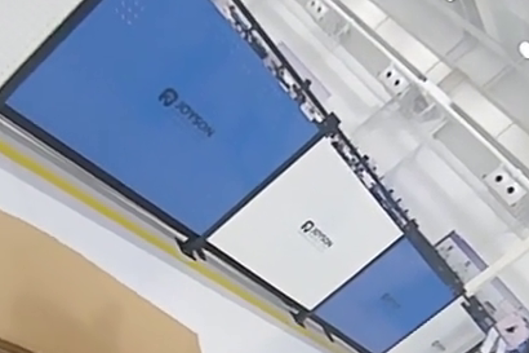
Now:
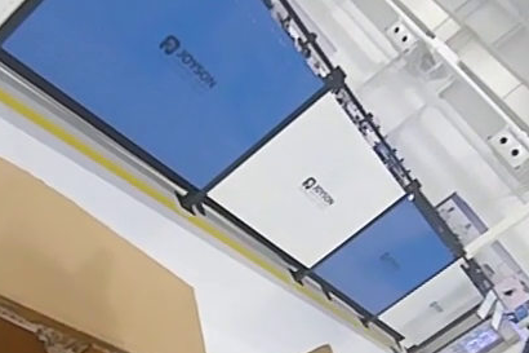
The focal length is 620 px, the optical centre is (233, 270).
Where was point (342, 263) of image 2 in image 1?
[343, 304]
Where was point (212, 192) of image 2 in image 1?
[212, 237]
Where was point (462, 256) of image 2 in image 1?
[462, 294]
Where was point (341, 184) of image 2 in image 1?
[339, 226]
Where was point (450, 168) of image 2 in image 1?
[447, 207]
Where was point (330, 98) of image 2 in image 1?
[326, 143]
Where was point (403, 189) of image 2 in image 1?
[400, 229]
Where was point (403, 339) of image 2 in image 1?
out of view
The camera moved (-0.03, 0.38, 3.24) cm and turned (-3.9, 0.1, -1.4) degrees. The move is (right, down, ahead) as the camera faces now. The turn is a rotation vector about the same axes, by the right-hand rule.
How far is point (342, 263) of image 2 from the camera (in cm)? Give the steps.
Match in image 1: (343, 304)
Lens distortion: small
Corrected for the turn = (343, 304) rotated by (3.9, -0.1, 1.4) degrees = (341, 264)
Parallax in x = 341 − 342 = -1 px, too small to triangulate
Depth ≈ 466.6 cm
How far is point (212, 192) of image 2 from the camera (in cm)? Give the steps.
Match in image 1: (212, 237)
Lens distortion: small
Corrected for the turn = (212, 237) rotated by (3.9, -0.1, 1.4) degrees = (212, 194)
Parallax in y = 194 − 192 = 2 px, too small to triangulate
Depth ≈ 363.7 cm
